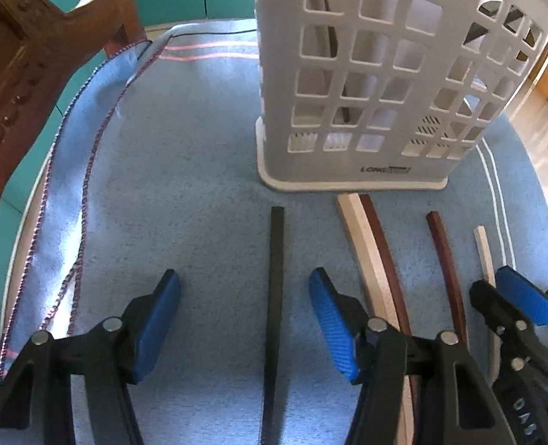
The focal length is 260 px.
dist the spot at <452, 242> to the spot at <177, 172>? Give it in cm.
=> 17.7 cm
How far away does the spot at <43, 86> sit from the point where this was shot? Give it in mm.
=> 82 mm
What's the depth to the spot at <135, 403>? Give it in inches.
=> 3.5 in
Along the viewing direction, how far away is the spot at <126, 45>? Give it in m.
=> 0.155 m
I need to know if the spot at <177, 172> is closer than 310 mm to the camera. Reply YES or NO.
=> YES
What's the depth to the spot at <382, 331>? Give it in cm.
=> 7.7 cm
